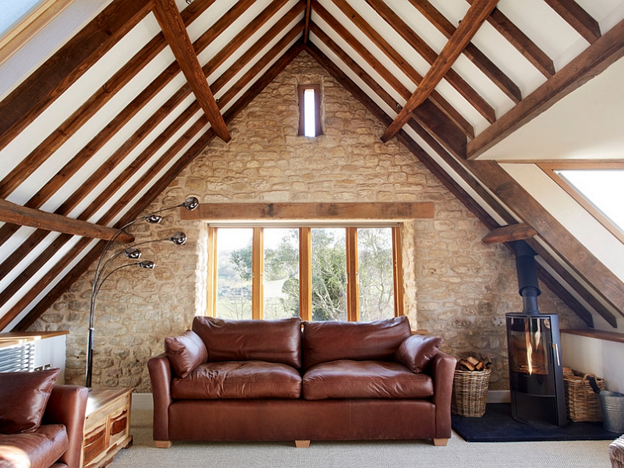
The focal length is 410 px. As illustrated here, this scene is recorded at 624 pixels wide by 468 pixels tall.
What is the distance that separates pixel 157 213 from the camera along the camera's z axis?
4.72 metres

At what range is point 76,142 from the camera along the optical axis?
2974 mm

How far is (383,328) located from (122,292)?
113 inches

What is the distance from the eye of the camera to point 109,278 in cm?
453

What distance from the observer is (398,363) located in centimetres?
384

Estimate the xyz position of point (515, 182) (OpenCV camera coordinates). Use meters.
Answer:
(1.83, -0.47, 3.69)

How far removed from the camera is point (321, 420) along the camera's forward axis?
10.8ft

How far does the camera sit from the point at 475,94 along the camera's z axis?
3.24 meters

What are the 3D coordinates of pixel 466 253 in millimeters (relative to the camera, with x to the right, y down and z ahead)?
(1750, 225, 4644)

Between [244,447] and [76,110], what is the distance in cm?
279

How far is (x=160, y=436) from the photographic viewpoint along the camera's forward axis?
327 centimetres

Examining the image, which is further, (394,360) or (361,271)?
(361,271)

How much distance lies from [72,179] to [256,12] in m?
2.09

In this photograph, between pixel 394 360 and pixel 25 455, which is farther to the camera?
pixel 394 360

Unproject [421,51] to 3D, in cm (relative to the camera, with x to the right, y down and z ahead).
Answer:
(85, -142, 319)

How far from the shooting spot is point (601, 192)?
3.80 metres

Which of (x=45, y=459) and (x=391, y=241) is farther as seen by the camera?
(x=391, y=241)

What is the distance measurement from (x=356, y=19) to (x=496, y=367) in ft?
12.6

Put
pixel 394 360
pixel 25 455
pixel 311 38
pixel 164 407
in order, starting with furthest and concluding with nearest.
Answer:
pixel 311 38, pixel 394 360, pixel 164 407, pixel 25 455

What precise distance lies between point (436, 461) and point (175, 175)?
150 inches

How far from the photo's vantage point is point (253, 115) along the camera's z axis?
192 inches

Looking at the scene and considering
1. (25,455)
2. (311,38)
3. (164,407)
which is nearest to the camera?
(25,455)

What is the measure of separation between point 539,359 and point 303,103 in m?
3.69
